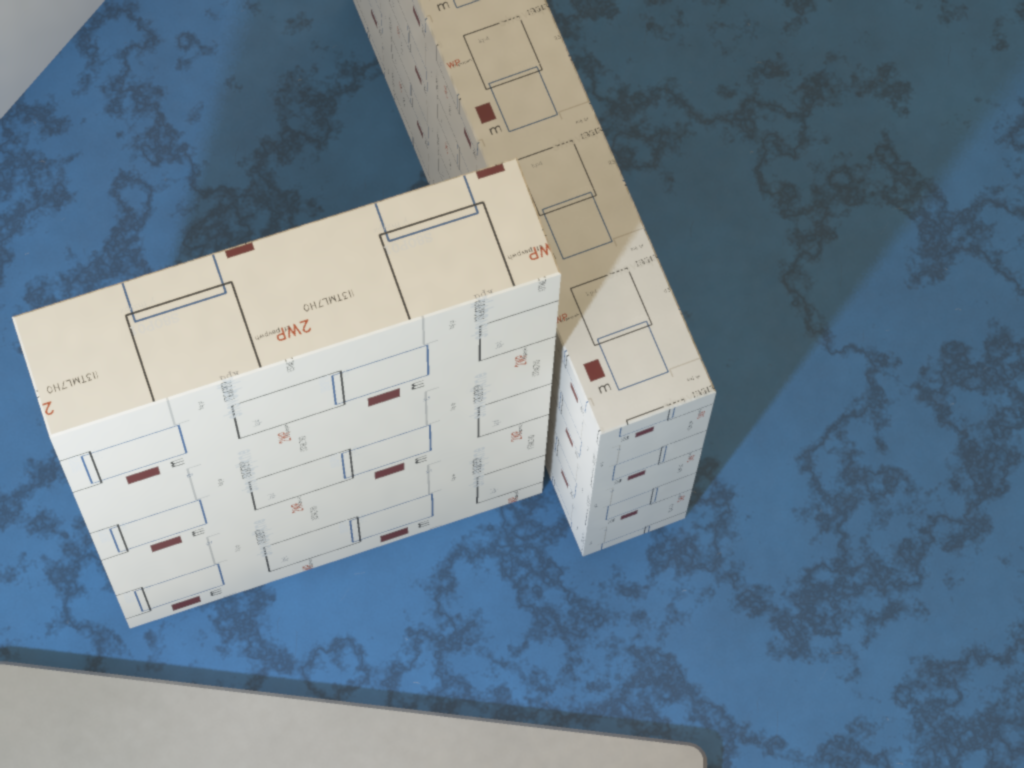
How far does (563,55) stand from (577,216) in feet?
0.243

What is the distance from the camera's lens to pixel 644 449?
51.18 inches

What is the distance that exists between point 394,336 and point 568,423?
0.583 ft

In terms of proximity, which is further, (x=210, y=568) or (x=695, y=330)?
(x=695, y=330)

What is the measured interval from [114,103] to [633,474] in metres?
0.349

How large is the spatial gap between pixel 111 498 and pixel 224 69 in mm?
342

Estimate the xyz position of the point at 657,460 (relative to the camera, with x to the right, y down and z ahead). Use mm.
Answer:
(63, 33, 1324)

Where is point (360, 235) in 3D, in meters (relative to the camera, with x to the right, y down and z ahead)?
(-0.058, -0.057, 1.168)

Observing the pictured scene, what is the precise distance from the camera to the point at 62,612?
141.9 cm

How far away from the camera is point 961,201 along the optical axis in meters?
1.492

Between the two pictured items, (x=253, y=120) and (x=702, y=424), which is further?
(x=253, y=120)

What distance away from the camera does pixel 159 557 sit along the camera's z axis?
4.359 feet

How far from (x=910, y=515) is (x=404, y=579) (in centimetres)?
24.0

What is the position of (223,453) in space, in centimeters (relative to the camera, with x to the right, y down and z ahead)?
(-11.6, 2.8, 122.7)

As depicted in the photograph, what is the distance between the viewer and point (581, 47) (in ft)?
4.970

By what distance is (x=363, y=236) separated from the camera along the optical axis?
116.8 cm

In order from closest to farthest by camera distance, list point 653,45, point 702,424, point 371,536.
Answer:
point 702,424 < point 371,536 < point 653,45

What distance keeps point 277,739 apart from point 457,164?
273 millimetres

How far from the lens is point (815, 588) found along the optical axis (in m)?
1.428

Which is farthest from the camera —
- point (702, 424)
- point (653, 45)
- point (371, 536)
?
point (653, 45)

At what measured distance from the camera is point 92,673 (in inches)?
55.06

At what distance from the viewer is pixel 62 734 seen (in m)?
1.388

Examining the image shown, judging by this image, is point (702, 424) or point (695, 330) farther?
point (695, 330)
